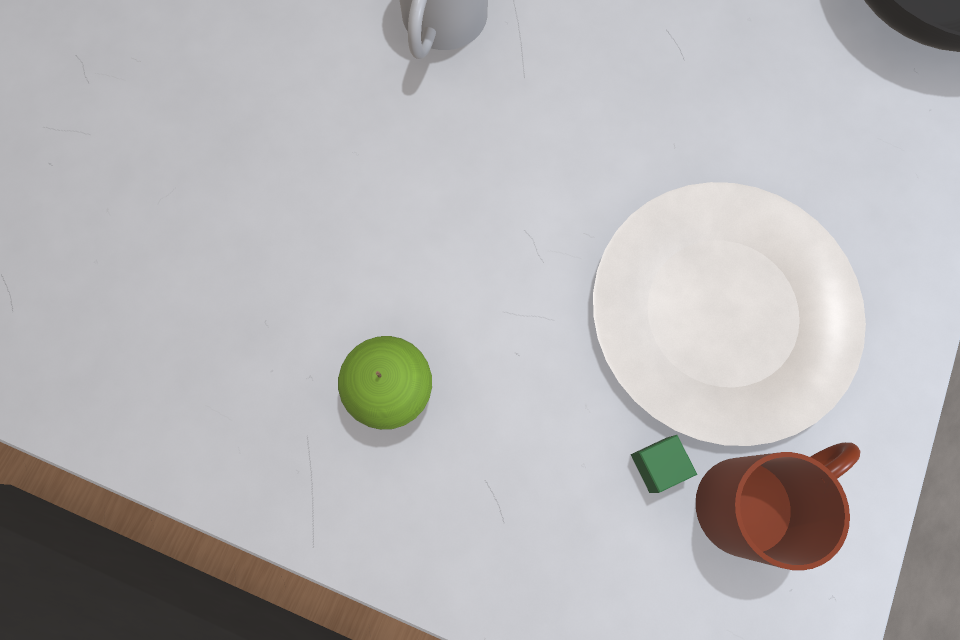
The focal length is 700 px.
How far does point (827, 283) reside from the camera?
52.0 cm

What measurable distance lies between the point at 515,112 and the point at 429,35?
0.090 meters

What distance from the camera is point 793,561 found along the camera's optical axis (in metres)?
0.426

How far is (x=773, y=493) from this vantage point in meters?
0.491

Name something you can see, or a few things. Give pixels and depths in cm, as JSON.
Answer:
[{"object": "block", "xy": [663, 464], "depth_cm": 47.1}, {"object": "mug", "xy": [778, 506], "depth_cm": 48.9}]

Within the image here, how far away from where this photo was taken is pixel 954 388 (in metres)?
0.951

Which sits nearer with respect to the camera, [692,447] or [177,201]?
[692,447]

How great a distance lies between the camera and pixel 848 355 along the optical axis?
0.504 m

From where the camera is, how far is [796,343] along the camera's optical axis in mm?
516

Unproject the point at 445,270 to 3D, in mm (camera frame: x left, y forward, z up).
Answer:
(26, 532, 38)

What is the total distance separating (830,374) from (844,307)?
0.171 feet

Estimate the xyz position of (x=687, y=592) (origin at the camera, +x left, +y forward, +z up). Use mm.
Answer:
(-142, 479, -187)

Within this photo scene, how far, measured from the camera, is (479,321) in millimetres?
523

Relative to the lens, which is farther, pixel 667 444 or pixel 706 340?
pixel 706 340

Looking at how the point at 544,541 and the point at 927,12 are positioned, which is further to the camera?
the point at 927,12

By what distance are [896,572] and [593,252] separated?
0.307 meters

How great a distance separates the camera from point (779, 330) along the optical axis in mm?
519

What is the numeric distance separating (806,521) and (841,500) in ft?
0.163
